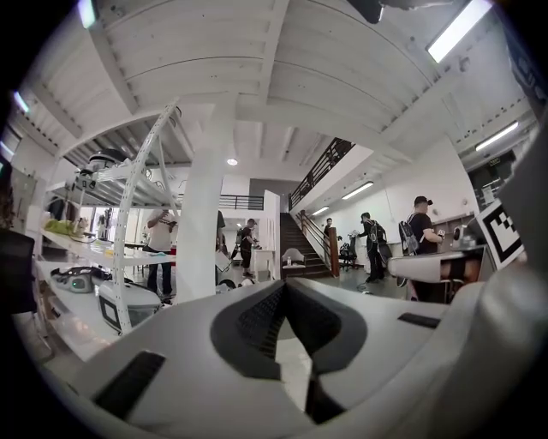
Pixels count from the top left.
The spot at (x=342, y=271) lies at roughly 10.5 feet from the camera.
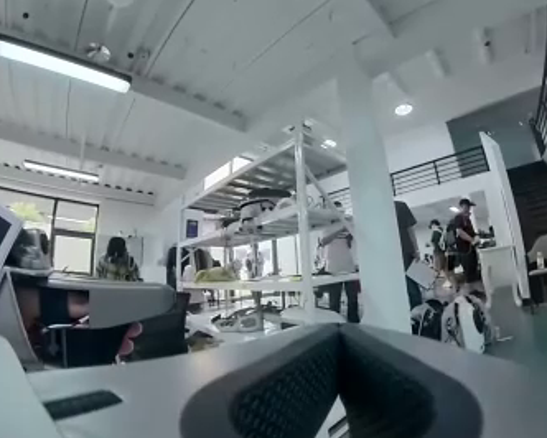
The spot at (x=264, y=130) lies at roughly 8.3 feet from the camera.
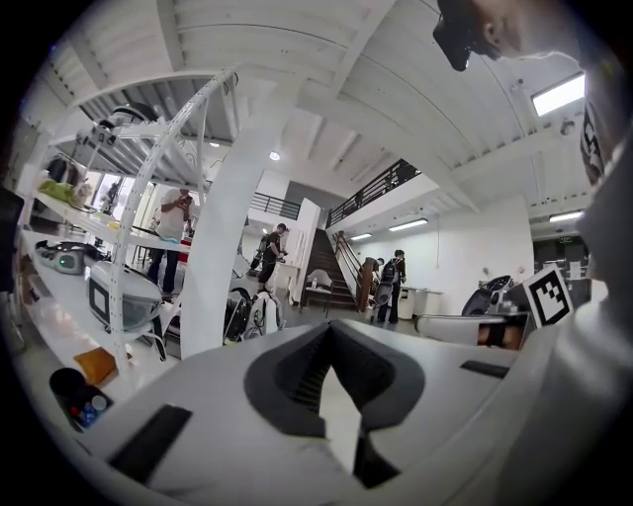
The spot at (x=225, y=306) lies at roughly 2.8 feet from the camera.
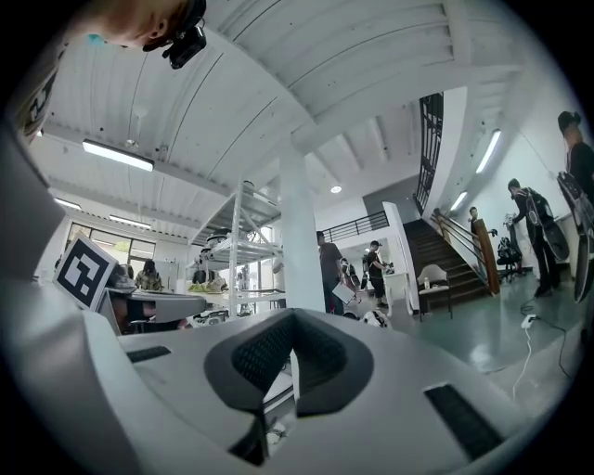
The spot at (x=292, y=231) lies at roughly 3.7 feet from the camera.
